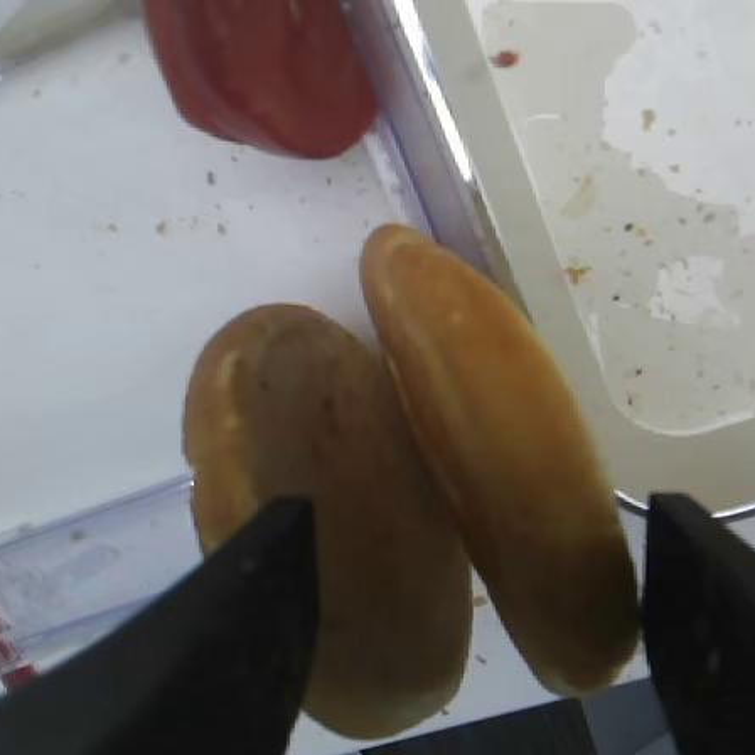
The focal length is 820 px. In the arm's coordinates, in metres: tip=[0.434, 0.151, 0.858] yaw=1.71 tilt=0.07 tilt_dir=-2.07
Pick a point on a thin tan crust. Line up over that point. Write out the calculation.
Thin tan crust: at (509, 450)
Where the gripper would land: (482, 555)
Error right in the picture ≈ 0.004 m
Error up in the picture ≈ 0.019 m
Picture right, in the arm's axes = (cos(yaw), sin(yaw)) = (cos(1.71), sin(1.71)) = (-0.139, 0.990)
Picture up, in the arm's axes = (-sin(yaw), cos(yaw)) = (-0.990, -0.139)
Move = error right · picture right + error up · picture up = 0.004 · (-0.139, 0.990) + 0.019 · (-0.990, -0.139) = (-0.019, 0.001) m
New position = tip + move = (0.434, 0.151) + (-0.019, 0.001) = (0.415, 0.152) m
Length of the move = √((-0.019)² + 0.001²) = 0.019 m
Lined up to begin with (within 0.02 m)? 0.019 < 0.02, so yes
